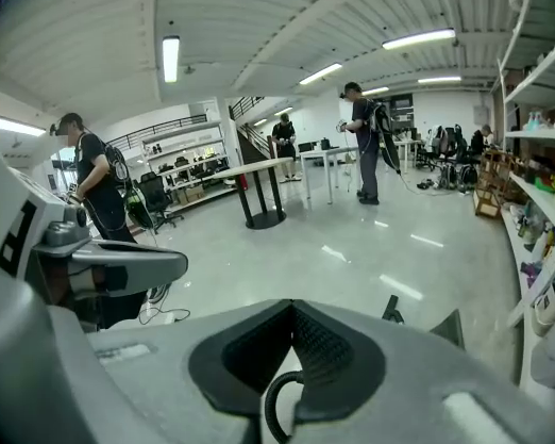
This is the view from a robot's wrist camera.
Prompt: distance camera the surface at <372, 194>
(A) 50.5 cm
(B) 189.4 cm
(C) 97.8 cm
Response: (B) 189.4 cm

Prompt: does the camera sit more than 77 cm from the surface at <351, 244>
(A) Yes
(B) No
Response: (A) Yes

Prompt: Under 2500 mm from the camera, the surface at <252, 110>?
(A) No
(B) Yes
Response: (A) No

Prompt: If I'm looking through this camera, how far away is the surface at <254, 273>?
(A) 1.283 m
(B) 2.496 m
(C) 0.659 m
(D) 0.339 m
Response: (A) 1.283 m

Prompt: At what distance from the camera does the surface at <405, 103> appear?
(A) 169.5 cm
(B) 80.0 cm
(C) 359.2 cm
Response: (C) 359.2 cm

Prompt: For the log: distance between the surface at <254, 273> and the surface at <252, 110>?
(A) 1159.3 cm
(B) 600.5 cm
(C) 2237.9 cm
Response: (B) 600.5 cm

